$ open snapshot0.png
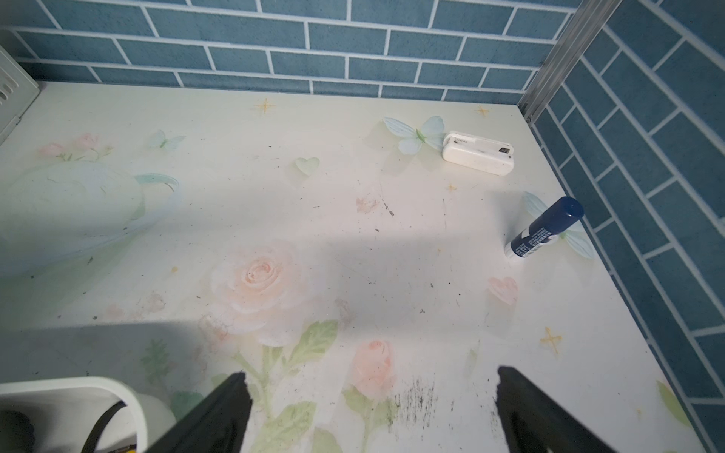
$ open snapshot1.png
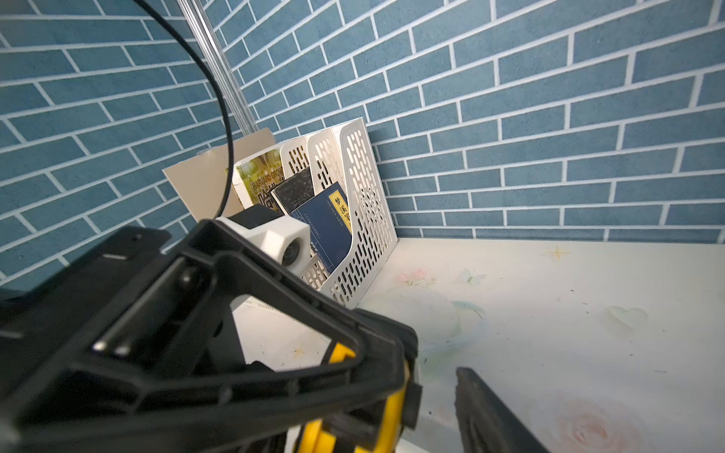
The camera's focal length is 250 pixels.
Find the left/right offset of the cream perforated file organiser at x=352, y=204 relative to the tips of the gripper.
left 0.028 meters
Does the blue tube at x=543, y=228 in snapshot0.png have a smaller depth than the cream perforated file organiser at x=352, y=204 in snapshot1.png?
yes
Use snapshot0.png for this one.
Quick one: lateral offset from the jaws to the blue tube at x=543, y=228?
right 0.187 meters
